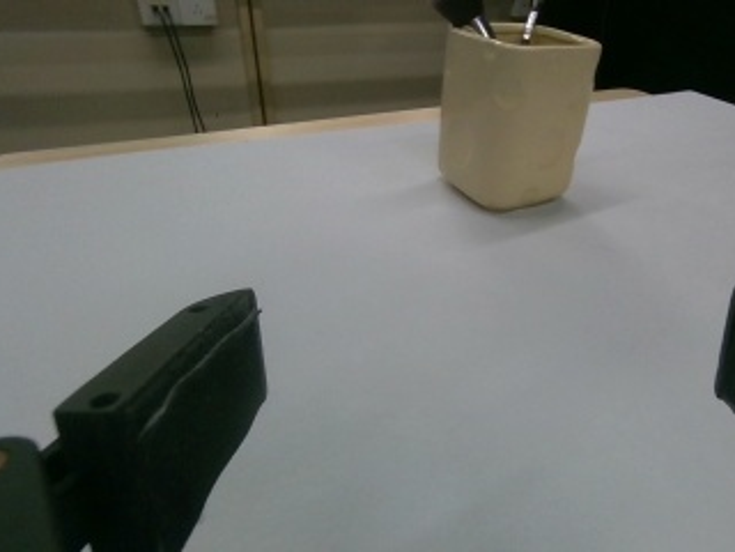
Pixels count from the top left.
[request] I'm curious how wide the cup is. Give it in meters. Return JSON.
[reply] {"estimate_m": 0.10}
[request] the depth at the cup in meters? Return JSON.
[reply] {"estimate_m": 0.29}
